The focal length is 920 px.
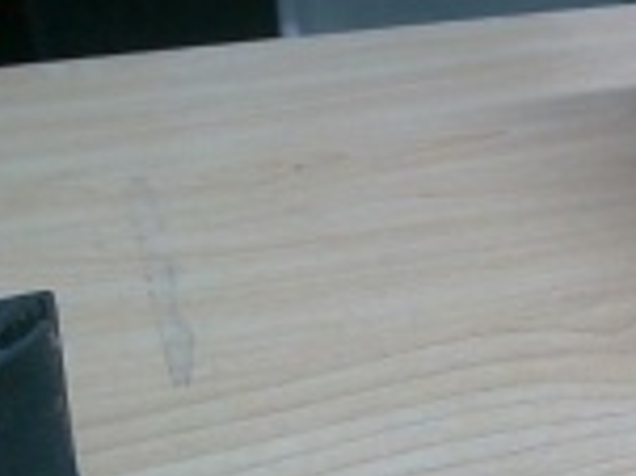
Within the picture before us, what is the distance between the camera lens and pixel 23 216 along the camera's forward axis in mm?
348

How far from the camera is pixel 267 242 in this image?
31.7cm

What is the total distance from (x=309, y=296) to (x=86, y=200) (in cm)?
11.8

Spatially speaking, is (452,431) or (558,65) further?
(558,65)

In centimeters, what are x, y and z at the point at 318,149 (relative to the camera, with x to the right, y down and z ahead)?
(0.1, -3.6, 38.8)

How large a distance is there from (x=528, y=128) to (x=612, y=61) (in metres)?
0.114

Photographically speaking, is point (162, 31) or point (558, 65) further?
point (162, 31)

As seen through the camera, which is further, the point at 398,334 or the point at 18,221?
the point at 18,221

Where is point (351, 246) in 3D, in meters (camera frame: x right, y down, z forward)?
(0.012, 0.003, 0.308)

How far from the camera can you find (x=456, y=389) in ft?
0.766

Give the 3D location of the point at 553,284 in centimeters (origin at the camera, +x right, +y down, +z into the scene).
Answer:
(7.3, 1.4, 27.6)

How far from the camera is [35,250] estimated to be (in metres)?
0.322

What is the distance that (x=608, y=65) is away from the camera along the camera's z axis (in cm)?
47.4

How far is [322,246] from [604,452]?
0.131 metres

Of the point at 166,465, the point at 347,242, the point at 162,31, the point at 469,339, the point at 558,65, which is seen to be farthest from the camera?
the point at 162,31

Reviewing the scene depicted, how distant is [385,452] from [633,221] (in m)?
0.147

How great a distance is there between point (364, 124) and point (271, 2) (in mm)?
867

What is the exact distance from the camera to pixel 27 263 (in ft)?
1.029

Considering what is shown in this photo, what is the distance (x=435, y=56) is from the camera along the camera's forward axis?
1.642 ft

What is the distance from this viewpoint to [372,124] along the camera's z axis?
1.351 ft

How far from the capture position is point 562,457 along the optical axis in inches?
8.13

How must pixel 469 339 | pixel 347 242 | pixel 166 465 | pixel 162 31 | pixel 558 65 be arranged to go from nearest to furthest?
pixel 166 465 < pixel 469 339 < pixel 347 242 < pixel 558 65 < pixel 162 31

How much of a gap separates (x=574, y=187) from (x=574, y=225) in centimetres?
3.3
